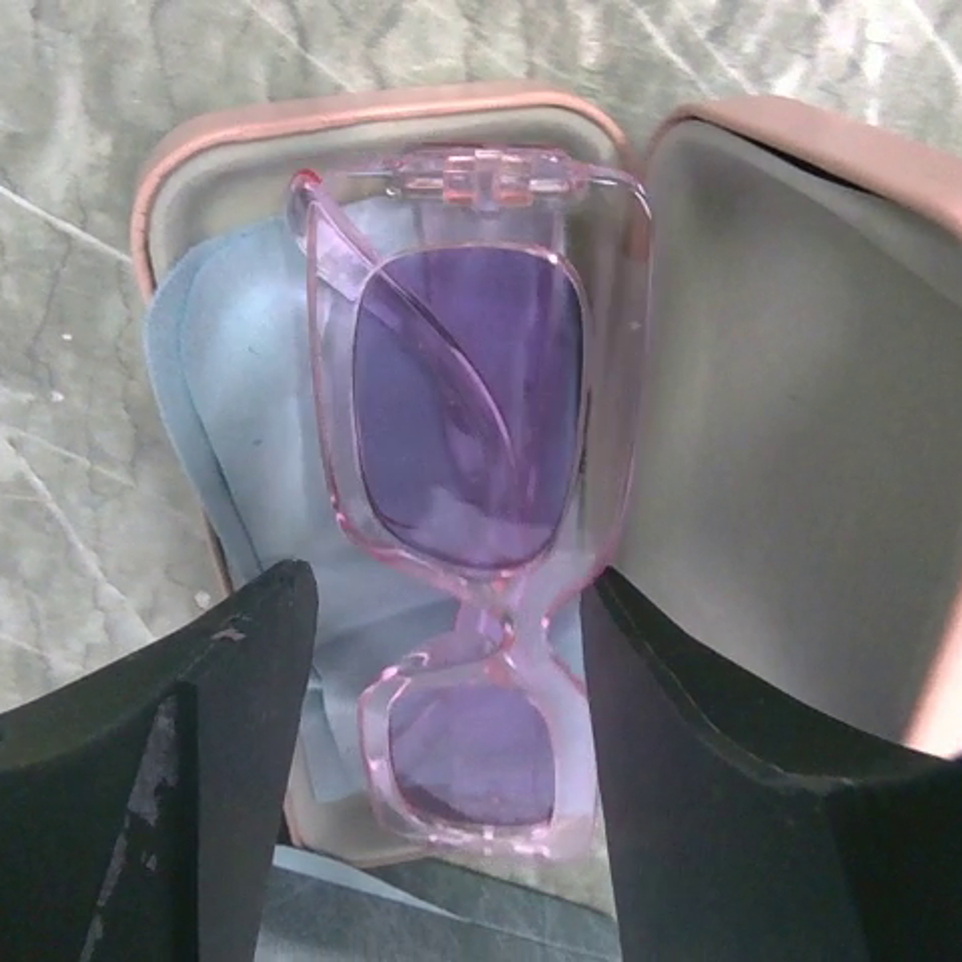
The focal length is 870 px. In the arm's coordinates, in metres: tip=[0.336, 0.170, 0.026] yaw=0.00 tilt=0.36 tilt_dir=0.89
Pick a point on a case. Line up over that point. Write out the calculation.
Case: pixel (898, 365)
Going straight down, the gripper lands at: (441, 586)
Gap right in the picture ≈ 0.034 m
Gap up in the picture ≈ 0.064 m
Picture right, in the arm's axes = (cos(yaw), sin(yaw)) = (cos(0.00), sin(0.00)) = (1.000, 0.000)
Picture up, in the arm's axes = (-sin(yaw), cos(yaw)) = (0.000, 1.000)
Move = gap right * picture right + gap up * picture up = 0.034 * (1.000, 0.000) + 0.064 * (0.000, 1.000) = (0.034, 0.064) m
Goal = tip + move = (0.336, 0.170) + (0.034, 0.064) = (0.370, 0.234) m
Length of the move = sqrt(0.034^2 + 0.064^2) = 0.072 m
Lined up before moving (within 0.02 m)? 0.072 >= 0.02, so no
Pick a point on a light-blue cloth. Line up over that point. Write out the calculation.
Light-blue cloth: pixel (225, 319)
Going straight down, the gripper lands at: (441, 586)
Gap right in the picture ≈ -0.028 m
Gap up in the picture ≈ 0.051 m
Picture right, in the arm's axes = (cos(yaw), sin(yaw)) = (cos(0.00), sin(0.00)) = (1.000, 0.000)
Picture up, in the arm's axes = (-sin(yaw), cos(yaw)) = (0.000, 1.000)
Move = gap right * picture right + gap up * picture up = -0.028 * (1.000, 0.000) + 0.051 * (0.000, 1.000) = (-0.028, 0.051) m
Goal = tip + move = (0.336, 0.170) + (-0.028, 0.051) = (0.308, 0.221) m
Length of the move = sqrt((-0.028)^2 + 0.051^2) = 0.058 m
Lined up before moving (within 0.02 m)? 0.058 >= 0.02, so no
